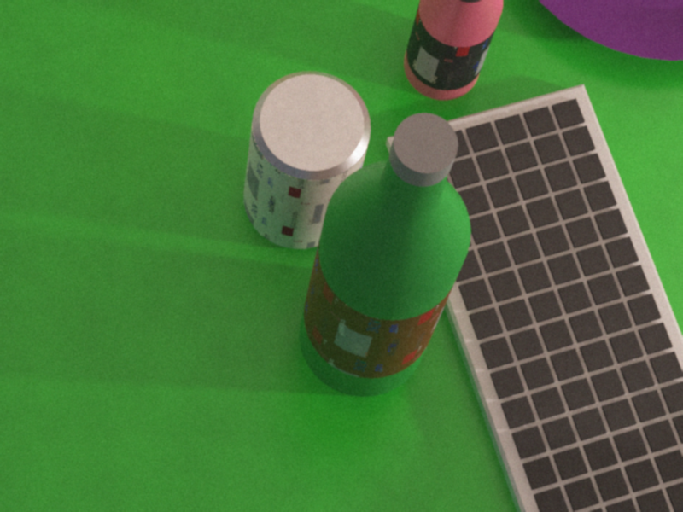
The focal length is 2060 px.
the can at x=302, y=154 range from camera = 114 centimetres
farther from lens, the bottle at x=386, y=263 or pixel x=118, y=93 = pixel x=118, y=93
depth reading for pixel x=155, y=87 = 128 centimetres
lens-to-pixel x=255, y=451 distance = 120 centimetres
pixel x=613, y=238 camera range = 125 centimetres
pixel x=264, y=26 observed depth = 130 centimetres
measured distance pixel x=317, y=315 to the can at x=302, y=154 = 9 centimetres
